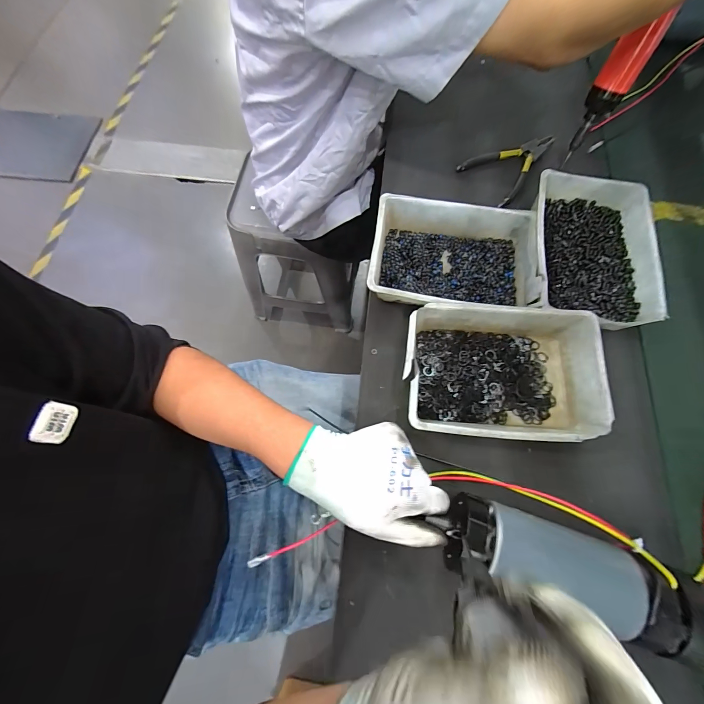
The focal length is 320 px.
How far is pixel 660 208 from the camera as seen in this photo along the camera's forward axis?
0.482m

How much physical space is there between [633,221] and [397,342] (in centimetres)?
35.7

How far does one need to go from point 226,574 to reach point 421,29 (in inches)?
26.55

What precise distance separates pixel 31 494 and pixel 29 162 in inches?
77.60

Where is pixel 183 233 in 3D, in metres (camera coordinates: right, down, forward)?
(-0.759, -0.536, 1.437)

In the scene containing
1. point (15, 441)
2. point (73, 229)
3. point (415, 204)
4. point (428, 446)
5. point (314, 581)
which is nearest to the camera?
point (15, 441)

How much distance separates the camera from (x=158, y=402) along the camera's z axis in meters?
0.343

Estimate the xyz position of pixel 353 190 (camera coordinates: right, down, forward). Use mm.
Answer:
(3, -308, 604)

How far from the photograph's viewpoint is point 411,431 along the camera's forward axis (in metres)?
0.370

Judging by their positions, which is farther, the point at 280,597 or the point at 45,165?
the point at 45,165

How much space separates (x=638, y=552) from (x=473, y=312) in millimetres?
265

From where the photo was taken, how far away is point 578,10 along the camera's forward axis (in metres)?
0.310

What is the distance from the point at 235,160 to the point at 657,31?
1.513m

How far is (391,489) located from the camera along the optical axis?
284 millimetres

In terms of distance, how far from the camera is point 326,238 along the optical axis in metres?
0.661

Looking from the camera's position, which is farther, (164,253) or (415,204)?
(164,253)

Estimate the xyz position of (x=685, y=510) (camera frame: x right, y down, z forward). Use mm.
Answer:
(373, 177, 356)

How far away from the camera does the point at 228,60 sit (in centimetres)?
191.1

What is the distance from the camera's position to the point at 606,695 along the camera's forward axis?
0.099 m

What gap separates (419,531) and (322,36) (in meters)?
0.528

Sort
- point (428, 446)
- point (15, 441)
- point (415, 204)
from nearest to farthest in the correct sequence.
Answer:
point (15, 441), point (428, 446), point (415, 204)

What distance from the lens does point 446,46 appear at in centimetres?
34.2

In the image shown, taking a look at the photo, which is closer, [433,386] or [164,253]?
[433,386]
